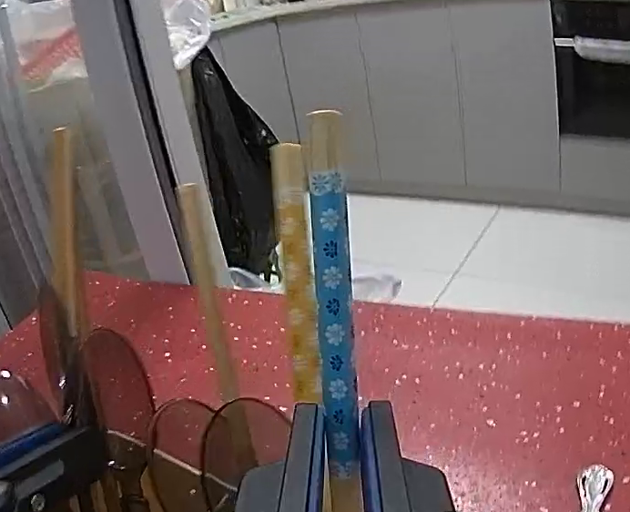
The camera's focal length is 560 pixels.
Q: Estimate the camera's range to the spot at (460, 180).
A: About 194.2 cm.
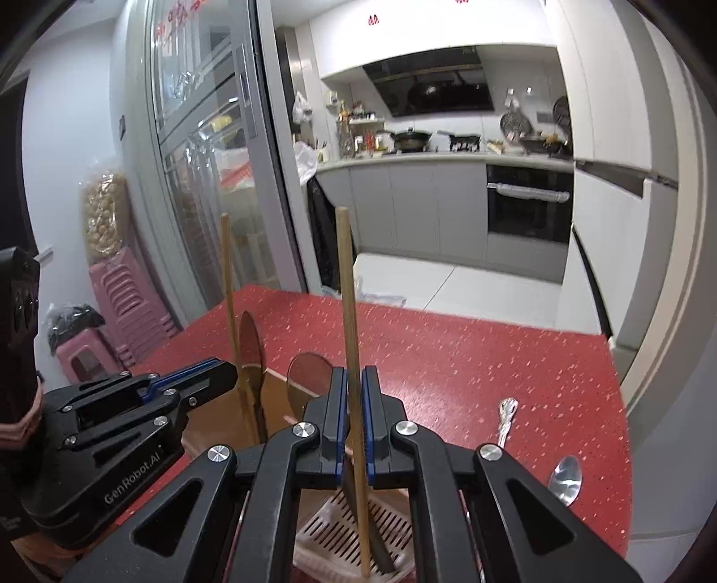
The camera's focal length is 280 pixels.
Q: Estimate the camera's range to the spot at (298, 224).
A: About 53.4 cm.
